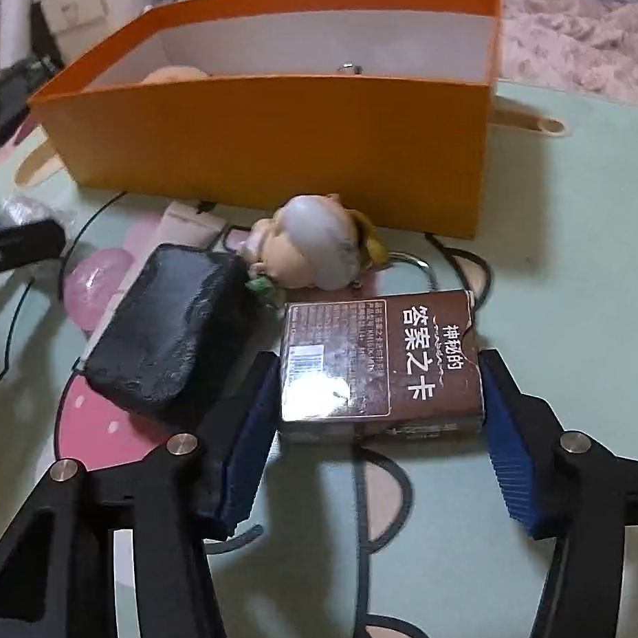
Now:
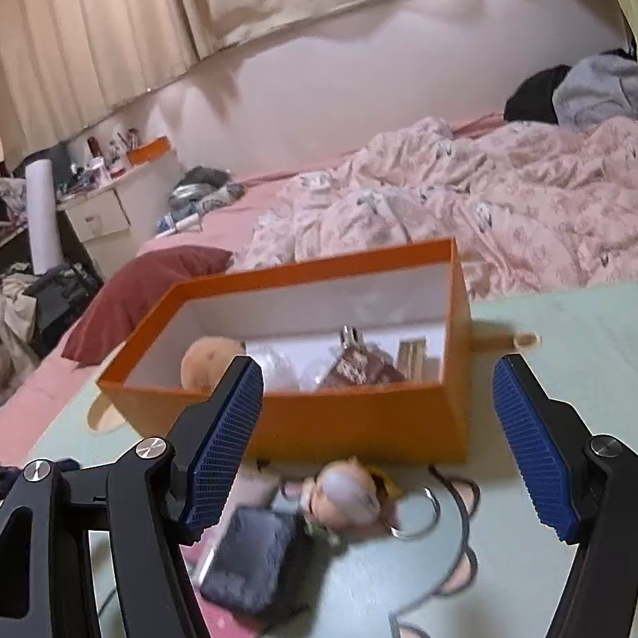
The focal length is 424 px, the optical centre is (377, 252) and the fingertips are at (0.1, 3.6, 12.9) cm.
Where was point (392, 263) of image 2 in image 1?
[417, 3]
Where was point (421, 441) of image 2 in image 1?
[428, 175]
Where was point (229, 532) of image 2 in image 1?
[139, 280]
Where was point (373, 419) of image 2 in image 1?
[369, 135]
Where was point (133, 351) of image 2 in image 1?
[83, 72]
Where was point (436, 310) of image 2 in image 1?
[464, 60]
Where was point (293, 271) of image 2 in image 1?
out of view
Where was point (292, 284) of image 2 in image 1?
[288, 12]
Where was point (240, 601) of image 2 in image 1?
[136, 386]
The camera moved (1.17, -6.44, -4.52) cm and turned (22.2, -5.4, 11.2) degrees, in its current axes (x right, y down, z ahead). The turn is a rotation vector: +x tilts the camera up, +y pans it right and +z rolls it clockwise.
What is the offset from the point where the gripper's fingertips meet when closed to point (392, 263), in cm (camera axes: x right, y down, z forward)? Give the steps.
In image 1: (417, 3)
Lens distortion: too large to triangulate
Estimated depth ≈ 28.7 cm
Right of the camera = (x − centre x) × depth ÷ focal length = (392 − 377) × 28.7 ÷ 424 = 1.0 cm
Down from the camera = (y − centre y) × depth ÷ focal length = (263 − 252) × 28.7 ÷ 424 = 0.7 cm
Offset = (right, down, depth) − fingertips = (1.0, 0.7, 28.7) − (0.1, 3.6, 12.9) = (0.9, -2.9, 15.8) cm
Would closing now pinch that exact spot? no
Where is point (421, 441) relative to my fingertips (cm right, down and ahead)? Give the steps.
In image 1: (428, 175)
Lens distortion: too large to triangulate
Estimated depth ≈ 18.9 cm
Right of the camera ≈ 2.1 cm
Down from the camera ≈ 9.1 cm
Offset = (right, down, depth) − fingertips = (2.1, 9.1, 18.9) − (0.1, 3.6, 12.9) = (2.0, 5.5, 6.0) cm
Would closing now pinch that exact spot? no
